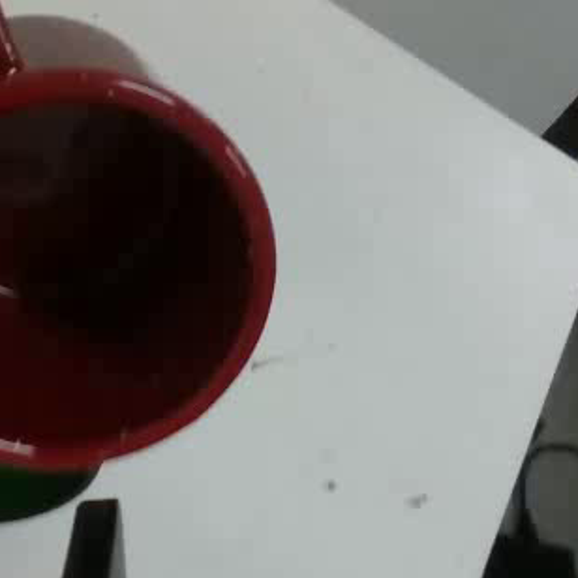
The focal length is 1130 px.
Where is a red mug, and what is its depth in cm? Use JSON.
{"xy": [62, 265], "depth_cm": 34.5}
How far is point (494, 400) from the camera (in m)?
0.600
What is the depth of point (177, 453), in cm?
52.2
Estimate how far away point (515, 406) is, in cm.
60.3
